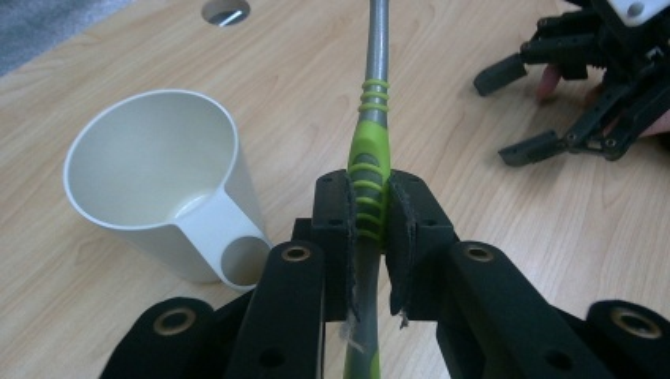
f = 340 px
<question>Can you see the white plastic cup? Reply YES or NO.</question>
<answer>YES</answer>
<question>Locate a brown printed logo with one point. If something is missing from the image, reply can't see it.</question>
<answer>can't see it</answer>
